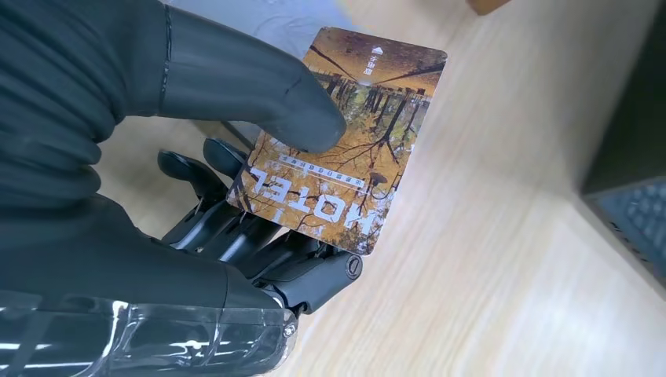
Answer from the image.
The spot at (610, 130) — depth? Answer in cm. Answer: Approx. 29.7 cm
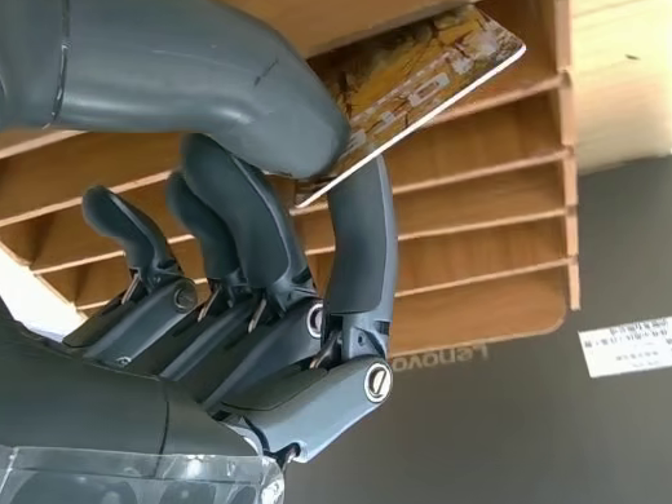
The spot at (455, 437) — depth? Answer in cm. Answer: Approx. 30.5 cm
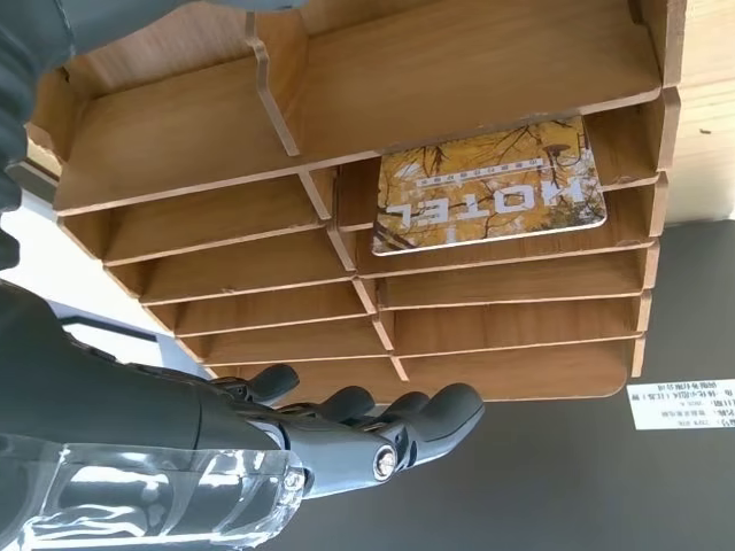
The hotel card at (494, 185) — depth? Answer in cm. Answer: Approx. 12.0 cm
